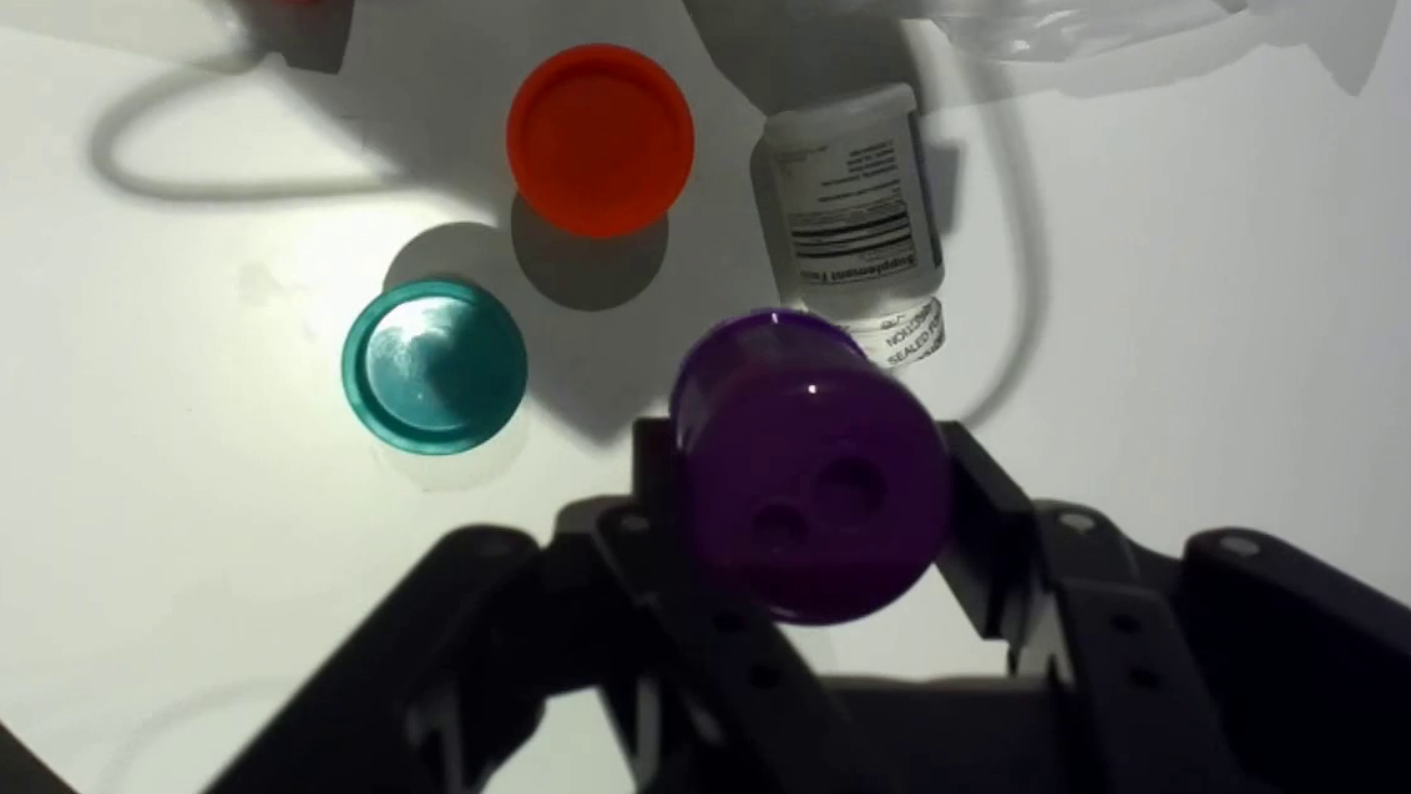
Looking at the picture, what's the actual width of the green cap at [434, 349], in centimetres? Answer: I'd estimate 5.0 centimetres.
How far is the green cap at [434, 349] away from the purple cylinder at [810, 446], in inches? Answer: Just about 5.4 inches.
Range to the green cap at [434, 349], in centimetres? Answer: 25.2 centimetres from the camera.
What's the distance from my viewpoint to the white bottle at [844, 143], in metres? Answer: Looks like 0.263 metres.
